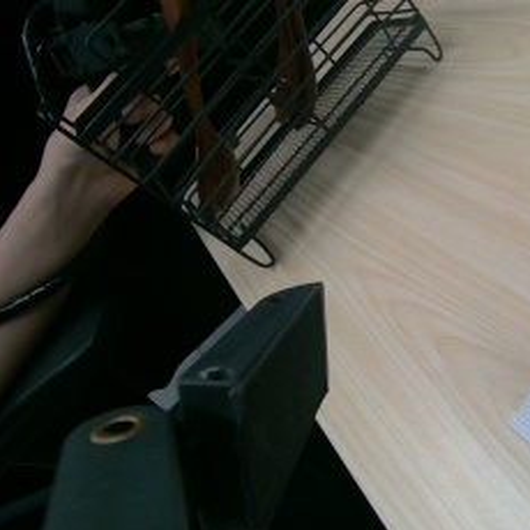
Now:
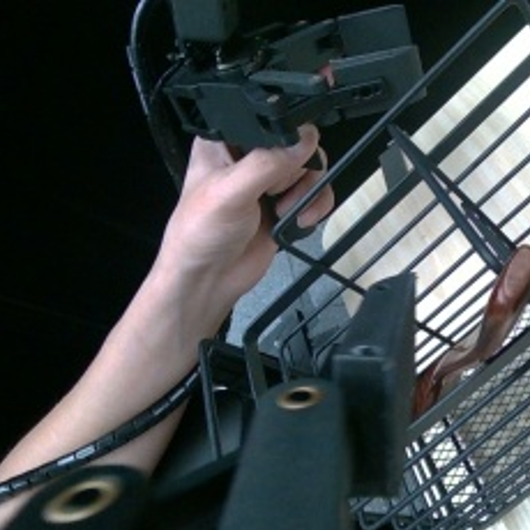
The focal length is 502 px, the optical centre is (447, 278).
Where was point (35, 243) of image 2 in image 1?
out of view
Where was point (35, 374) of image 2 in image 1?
out of view
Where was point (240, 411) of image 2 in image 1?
[106, 292]
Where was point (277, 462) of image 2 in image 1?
on the gripper
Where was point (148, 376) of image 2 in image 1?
[28, 262]
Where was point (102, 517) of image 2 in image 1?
on the gripper
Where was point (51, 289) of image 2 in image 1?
out of view
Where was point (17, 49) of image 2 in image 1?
out of view
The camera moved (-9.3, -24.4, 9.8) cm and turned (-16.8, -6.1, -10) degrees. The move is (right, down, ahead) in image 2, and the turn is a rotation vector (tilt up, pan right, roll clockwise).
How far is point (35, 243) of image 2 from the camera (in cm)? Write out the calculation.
In image 1: out of view, so can't triangulate
Depth ≈ 94.1 cm
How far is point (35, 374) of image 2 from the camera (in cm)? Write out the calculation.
In image 1: out of view, so can't triangulate
Depth ≈ 95.5 cm
